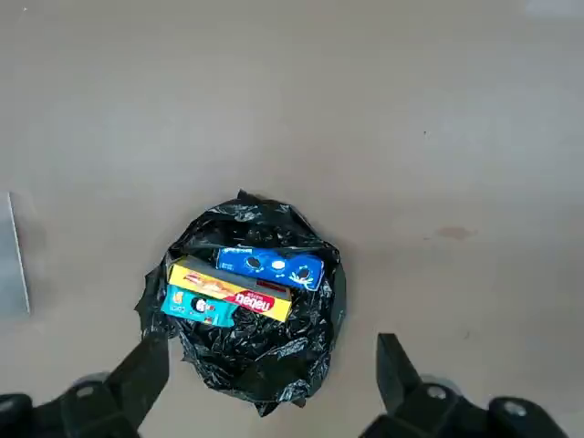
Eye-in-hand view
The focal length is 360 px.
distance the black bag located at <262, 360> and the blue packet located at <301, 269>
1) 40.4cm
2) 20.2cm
2) 20.2cm
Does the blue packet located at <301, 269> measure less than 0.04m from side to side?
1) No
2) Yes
1) No
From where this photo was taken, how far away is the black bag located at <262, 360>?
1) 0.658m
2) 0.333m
1) 0.658m
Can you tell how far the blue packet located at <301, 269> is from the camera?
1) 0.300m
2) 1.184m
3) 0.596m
3) 0.596m
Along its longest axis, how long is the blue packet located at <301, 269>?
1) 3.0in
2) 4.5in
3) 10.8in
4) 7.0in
4) 7.0in
